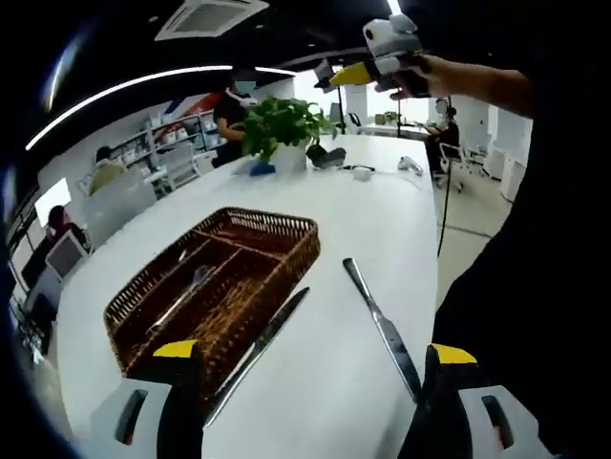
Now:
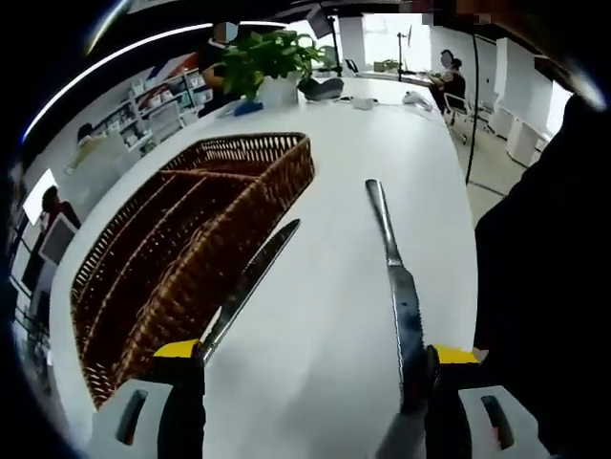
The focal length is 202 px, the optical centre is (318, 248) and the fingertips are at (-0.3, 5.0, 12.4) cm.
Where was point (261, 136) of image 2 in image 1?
[280, 216]
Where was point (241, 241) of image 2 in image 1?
[270, 301]
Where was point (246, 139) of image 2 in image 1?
[268, 215]
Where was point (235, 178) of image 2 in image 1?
[264, 255]
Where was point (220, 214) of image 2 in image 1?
[258, 283]
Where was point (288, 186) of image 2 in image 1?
[302, 263]
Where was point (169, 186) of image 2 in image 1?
[205, 248]
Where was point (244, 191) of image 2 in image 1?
[274, 269]
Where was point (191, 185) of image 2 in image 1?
[228, 254]
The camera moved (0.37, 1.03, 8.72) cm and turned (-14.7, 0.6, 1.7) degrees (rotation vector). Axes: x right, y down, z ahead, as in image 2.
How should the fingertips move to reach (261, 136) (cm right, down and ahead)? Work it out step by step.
In image 1: (280, 216)
Lens distortion: too large to triangulate
Estimated depth ≈ 23.2 cm
Right of the camera ≈ -7.6 cm
Down from the camera ≈ -15.1 cm
From the fingertips = (right, down, depth) - fingertips = (-7.6, -15.1, 23.2) - (-0.3, 5.0, 12.4) = (-7.3, -20.1, 10.8) cm
Would closing now pinch that exact spot? no
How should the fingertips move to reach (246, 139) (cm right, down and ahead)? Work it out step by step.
In image 1: (268, 215)
Lens distortion: too large to triangulate
Estimated depth ≈ 24.5 cm
Right of the camera ≈ -10.2 cm
Down from the camera ≈ -15.7 cm
From the fingertips = (right, down, depth) - fingertips = (-10.2, -15.7, 24.5) - (-0.3, 5.0, 12.4) = (-9.9, -20.7, 12.1) cm
Would closing now pinch that exact spot? no
